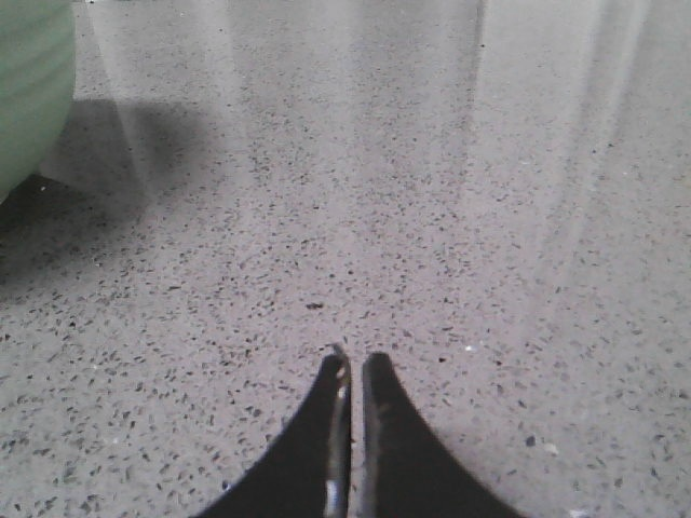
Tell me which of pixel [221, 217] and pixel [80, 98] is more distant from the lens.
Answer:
pixel [80, 98]
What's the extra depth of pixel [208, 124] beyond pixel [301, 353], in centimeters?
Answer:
14.5
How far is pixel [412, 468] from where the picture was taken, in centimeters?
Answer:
7.2
